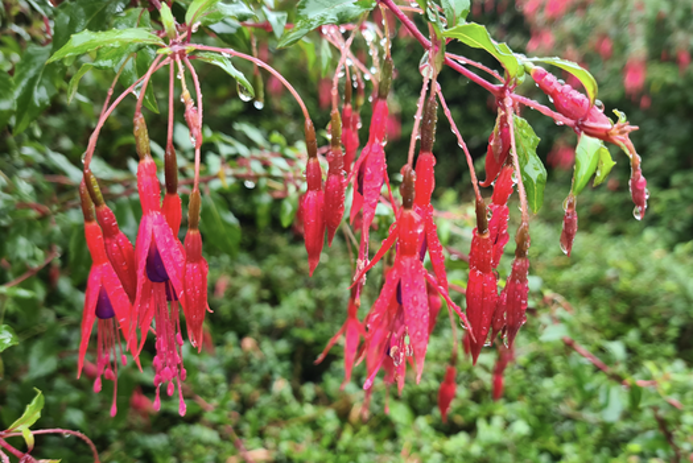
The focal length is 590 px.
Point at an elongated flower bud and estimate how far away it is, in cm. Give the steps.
Location: (334, 181)
Endpoints: (330, 244), (337, 111)
Size in the image = √((337 - 330)² + (244 - 111)²) = 133 px
Actual size ≈ 3.1 cm
Distance from the camera = focal length · actual size / size in the image = 590 · 3.1 / 133 = 13.8 cm
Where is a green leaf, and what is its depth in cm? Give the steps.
Location: (104, 40)
Endpoints: (50, 57), (160, 38)
Size in the image = √((160 - 50)² + (57 - 38)²) = 112 px
Actual size ≈ 2.5 cm
Distance from the camera = focal length · actual size / size in the image = 590 · 2.5 / 112 = 13.2 cm
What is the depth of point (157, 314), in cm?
14.4
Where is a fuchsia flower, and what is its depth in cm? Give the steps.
Location: (157, 275)
Endpoints: (139, 114), (181, 414)
Size in the image = √((181 - 139)² + (414 - 114)²) = 303 px
Actual size ≈ 6.9 cm
Distance from the camera = focal length · actual size / size in the image = 590 · 6.9 / 303 = 13.4 cm
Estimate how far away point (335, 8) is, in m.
0.140
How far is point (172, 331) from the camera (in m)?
0.146
